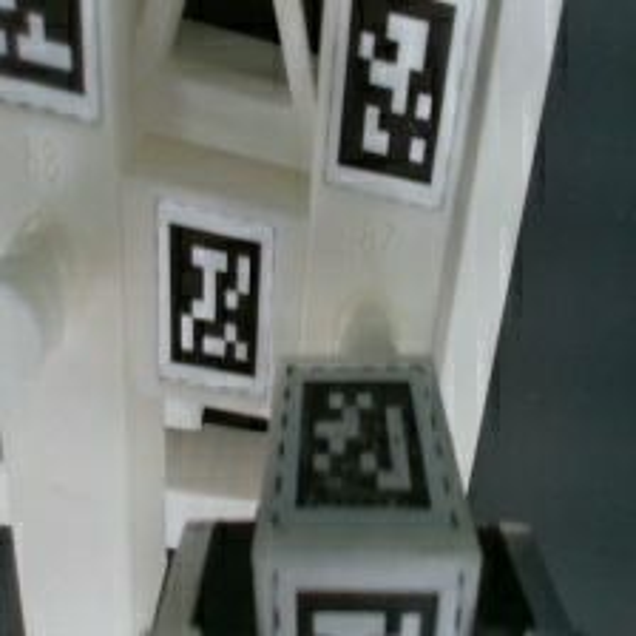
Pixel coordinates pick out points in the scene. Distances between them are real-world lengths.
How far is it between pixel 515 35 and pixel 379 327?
0.293ft

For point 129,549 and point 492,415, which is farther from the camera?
point 492,415

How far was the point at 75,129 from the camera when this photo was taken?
0.096 metres

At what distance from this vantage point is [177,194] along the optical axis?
102 millimetres

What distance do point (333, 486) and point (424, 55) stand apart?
0.056m

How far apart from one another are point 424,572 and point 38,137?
93mm

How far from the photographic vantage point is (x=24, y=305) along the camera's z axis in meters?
0.090

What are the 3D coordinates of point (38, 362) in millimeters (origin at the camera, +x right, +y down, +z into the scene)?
(-58, 6, 92)

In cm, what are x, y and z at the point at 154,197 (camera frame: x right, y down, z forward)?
(-3.8, -1.5, 10.2)

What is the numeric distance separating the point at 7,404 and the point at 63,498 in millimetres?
20

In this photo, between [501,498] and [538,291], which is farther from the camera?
[501,498]

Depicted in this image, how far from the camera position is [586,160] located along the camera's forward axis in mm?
195

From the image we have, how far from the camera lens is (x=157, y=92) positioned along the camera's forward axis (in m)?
0.104

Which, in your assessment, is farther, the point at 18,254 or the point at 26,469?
the point at 26,469

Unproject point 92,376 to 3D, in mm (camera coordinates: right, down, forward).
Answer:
(-57, 9, 111)

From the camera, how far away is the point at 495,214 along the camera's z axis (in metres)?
0.169

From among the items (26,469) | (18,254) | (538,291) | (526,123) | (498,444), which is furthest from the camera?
(498,444)

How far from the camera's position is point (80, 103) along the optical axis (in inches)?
3.75

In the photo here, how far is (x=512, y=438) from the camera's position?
0.234 meters

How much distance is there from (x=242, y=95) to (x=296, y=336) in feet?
0.114

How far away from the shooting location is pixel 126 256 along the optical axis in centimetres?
10.5

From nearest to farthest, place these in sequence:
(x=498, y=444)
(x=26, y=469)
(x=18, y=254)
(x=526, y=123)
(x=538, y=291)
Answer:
(x=18, y=254), (x=26, y=469), (x=526, y=123), (x=538, y=291), (x=498, y=444)
